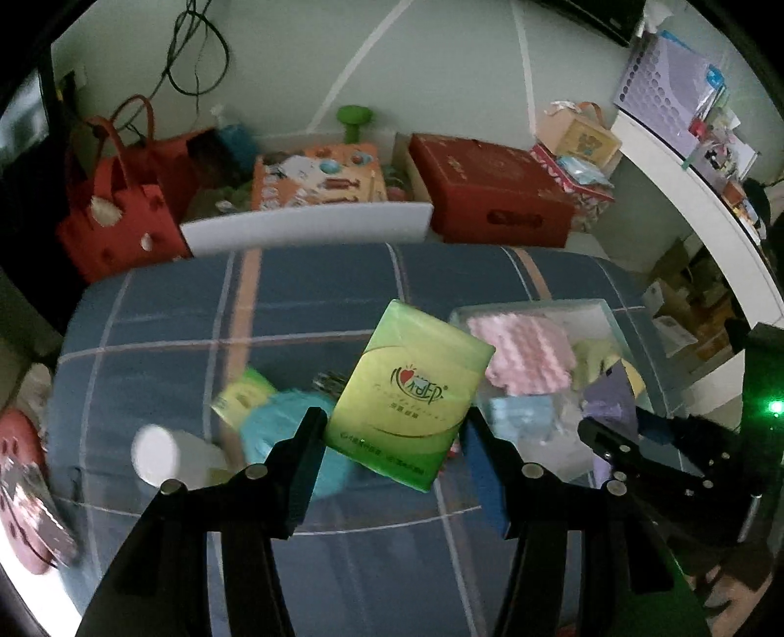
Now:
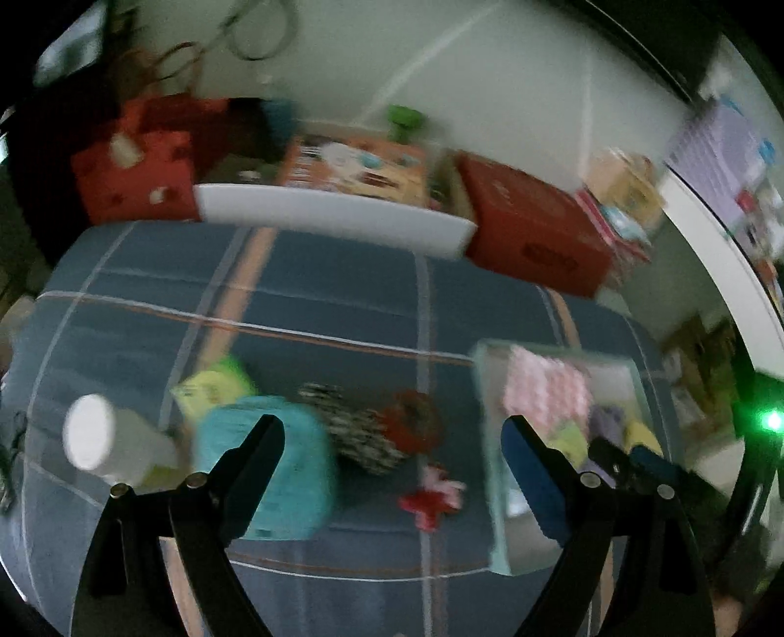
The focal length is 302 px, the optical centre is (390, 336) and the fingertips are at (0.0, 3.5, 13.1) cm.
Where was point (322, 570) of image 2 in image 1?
[359, 524]
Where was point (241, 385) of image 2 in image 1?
[265, 389]
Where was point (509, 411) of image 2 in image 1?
[487, 370]
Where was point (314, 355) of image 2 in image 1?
[319, 351]
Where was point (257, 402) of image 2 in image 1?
[282, 398]
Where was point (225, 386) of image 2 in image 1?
[251, 392]
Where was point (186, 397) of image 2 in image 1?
[222, 409]
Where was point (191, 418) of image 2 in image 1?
[230, 425]
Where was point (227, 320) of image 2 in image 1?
[240, 339]
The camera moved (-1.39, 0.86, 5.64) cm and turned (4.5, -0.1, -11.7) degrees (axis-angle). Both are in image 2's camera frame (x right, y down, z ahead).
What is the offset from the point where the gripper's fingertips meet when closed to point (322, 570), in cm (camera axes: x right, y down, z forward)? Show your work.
Match in image 1: (359, 524)
Lens distortion: too large to triangulate
Depth ≈ 18.1 cm
Right of the camera ≈ -5.4 cm
Down from the camera ≈ 18.4 cm
From the fingertips = (right, down, depth) - fingertips = (-5.4, 18.4, 18.1) - (0.0, 3.5, 13.1) = (-5.4, 14.9, 5.0) cm
Is that point where the fingertips would close? no
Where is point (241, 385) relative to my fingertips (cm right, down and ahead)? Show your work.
Match in image 1: (265, 389)
Lens distortion: too large to triangulate
Depth ≈ 22.3 cm
Right of the camera ≈ -12.1 cm
Down from the camera ≈ 3.9 cm
From the fingertips = (right, down, depth) - fingertips = (-12.1, 3.9, 22.3) - (0.0, 3.5, 13.1) = (-12.1, 0.4, 9.2) cm
Is that point where the fingertips would close? no
